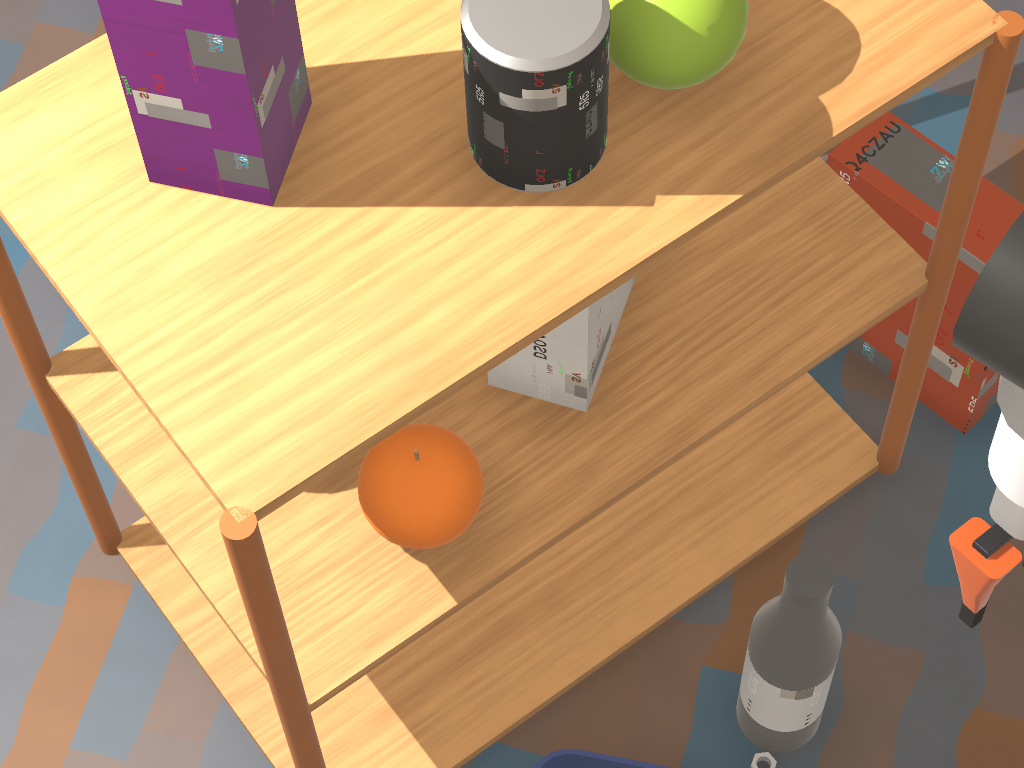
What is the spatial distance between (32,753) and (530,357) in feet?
1.632

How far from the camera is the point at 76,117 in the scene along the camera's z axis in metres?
1.169

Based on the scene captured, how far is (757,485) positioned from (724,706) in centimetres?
17.5

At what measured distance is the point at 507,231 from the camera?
1126 millimetres

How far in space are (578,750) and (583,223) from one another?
1.602ft

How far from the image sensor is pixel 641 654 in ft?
5.134

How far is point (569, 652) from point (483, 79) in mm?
600

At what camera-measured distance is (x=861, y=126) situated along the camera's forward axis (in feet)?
3.822

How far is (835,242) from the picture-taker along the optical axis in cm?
142.2

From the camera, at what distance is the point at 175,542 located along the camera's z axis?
1323mm

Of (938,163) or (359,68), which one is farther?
(938,163)

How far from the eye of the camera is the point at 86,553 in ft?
5.298

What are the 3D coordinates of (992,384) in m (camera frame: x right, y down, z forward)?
(0.359, 0.000, 1.610)

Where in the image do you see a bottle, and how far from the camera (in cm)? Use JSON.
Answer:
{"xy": [790, 659], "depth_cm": 139.6}

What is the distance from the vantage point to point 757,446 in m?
1.636

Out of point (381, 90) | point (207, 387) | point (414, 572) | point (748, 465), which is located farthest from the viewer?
point (748, 465)

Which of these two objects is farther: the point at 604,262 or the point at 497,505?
the point at 497,505

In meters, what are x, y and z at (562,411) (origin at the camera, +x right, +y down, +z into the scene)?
(0.032, 0.017, 1.363)
